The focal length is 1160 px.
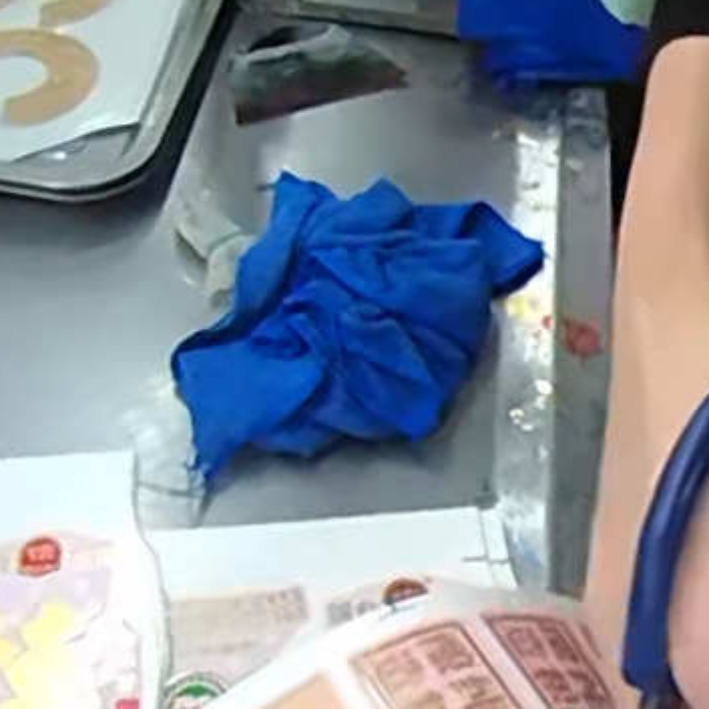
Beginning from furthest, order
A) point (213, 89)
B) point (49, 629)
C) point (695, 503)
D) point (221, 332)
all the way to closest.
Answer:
point (213, 89)
point (221, 332)
point (49, 629)
point (695, 503)

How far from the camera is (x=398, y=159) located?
55.4 cm

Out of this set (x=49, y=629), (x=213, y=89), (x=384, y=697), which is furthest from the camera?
(x=213, y=89)

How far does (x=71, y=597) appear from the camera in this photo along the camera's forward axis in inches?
15.44

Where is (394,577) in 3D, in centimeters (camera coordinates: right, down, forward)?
(1.3, 7.4, 40.3)

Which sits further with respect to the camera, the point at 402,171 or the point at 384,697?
the point at 402,171

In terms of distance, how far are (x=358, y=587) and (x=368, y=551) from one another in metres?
0.014

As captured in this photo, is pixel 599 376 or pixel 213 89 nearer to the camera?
pixel 599 376

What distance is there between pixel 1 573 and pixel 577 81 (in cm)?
36.1

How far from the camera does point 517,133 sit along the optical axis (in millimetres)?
562

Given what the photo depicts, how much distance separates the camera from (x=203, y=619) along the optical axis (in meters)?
0.390

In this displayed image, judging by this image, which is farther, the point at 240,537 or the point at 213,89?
the point at 213,89

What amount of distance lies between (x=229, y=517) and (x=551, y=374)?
0.138 metres

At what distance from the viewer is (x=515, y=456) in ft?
1.429

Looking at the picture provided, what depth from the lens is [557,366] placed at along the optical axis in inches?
18.28

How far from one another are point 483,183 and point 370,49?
108mm

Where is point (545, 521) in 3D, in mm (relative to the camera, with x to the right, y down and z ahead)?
(65, 57, 415)

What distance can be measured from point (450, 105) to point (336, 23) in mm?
83

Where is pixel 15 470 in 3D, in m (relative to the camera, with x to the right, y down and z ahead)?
(-0.125, 0.043, 0.425)

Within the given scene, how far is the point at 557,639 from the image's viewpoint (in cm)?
34.8

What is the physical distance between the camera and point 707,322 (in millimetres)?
284

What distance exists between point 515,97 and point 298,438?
244 millimetres

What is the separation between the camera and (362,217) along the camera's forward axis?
1.587 feet
